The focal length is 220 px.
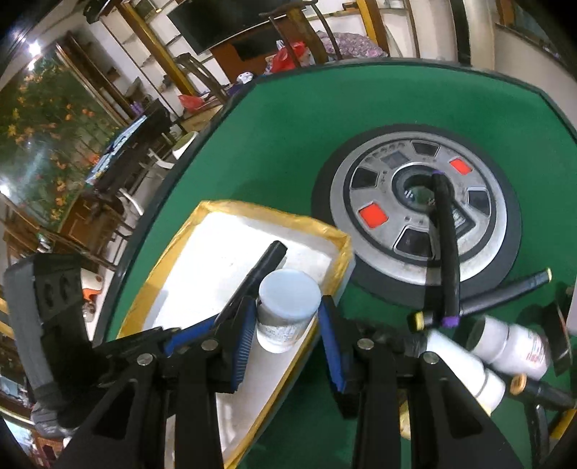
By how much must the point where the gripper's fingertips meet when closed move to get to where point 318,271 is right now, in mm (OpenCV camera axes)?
(24, -14, 47)

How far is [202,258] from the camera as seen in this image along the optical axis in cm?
23.0

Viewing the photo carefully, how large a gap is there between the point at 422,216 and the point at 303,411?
0.196 meters

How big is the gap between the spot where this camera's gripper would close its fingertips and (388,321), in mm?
83

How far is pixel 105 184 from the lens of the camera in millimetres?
1067

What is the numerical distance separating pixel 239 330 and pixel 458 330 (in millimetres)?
159

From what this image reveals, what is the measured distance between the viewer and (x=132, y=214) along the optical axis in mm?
1883

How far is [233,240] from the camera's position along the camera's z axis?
0.226 metres

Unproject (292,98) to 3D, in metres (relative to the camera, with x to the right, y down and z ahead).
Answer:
(0.010, -0.294, 0.383)

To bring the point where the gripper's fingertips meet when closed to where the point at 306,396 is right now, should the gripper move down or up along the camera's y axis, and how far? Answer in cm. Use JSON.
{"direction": "down", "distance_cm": 8.4}

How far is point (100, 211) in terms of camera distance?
1.514 meters

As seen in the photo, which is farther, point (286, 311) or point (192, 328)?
point (192, 328)

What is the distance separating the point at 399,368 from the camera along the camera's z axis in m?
0.064

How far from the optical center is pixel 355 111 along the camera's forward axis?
29.0cm

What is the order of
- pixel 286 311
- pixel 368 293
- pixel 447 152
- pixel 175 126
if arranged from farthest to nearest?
pixel 175 126 > pixel 447 152 > pixel 368 293 > pixel 286 311

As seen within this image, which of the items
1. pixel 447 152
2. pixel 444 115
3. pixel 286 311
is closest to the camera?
pixel 286 311

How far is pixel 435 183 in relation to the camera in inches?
6.77

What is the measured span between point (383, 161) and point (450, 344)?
198 millimetres

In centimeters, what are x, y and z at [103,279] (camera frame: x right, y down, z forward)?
(-206.1, 41.3, 182.4)

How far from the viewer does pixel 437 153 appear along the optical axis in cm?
19.9

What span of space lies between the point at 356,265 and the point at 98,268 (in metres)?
2.962

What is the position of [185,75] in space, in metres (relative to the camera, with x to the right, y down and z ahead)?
(-1.224, -1.997, 1.882)

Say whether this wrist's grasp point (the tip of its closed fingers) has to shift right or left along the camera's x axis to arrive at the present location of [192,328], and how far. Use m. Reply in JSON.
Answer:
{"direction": "left", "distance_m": 0.070}

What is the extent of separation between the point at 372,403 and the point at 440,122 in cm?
33.2

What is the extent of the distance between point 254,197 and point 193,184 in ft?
0.490

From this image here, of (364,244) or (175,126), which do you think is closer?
(364,244)
